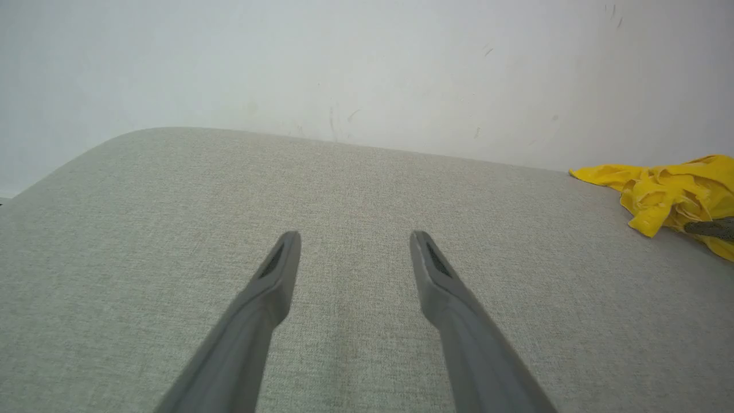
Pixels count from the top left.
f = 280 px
The spot at pixel (182, 93) is at a depth of fifty centimetres.
Measured from the camera, the spot at pixel (58, 78) is forty-eight centimetres away.
Relative to the camera, the spot at pixel (480, 291) sits at a depth of nineteen centimetres.
The spot at pixel (464, 20) appears at a camera distance of forty-one centimetres.
The spot at pixel (340, 178) lies at roughly twenty-nine centimetres from the camera.
